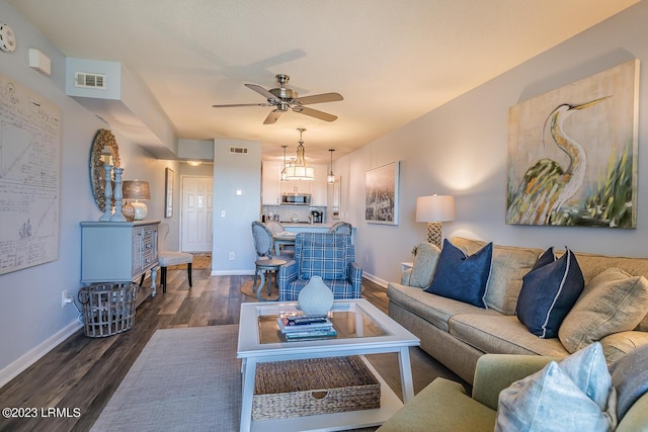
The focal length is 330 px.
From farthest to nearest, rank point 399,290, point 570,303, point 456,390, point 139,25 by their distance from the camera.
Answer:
1. point 399,290
2. point 139,25
3. point 570,303
4. point 456,390

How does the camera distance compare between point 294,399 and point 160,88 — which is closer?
point 294,399

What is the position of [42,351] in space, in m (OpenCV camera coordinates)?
(-2.10, 1.01, 2.43)

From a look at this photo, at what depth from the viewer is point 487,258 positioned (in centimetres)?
249

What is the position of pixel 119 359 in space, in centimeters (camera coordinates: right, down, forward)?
(-152, 107, 243)

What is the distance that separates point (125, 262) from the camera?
3.08 m

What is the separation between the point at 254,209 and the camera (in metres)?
5.92

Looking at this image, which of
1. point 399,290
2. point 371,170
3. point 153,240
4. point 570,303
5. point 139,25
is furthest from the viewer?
point 371,170

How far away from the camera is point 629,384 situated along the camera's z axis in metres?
0.75

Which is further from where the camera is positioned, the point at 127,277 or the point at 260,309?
the point at 127,277

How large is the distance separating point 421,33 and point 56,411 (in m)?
3.18

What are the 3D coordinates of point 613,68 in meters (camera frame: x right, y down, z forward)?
(1.78, -0.91, 2.01)

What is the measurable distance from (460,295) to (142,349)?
2548 mm

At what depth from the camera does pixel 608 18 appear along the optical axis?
206 cm

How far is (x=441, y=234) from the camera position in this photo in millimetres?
3646

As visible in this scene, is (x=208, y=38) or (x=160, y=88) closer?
(x=208, y=38)

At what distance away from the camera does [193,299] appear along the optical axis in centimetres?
415

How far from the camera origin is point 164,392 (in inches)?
79.1

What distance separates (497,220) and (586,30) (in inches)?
58.7

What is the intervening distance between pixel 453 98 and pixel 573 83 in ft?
4.40

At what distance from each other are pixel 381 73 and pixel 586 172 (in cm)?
174

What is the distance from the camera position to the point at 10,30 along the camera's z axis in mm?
2012

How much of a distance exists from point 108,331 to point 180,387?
1.27 meters
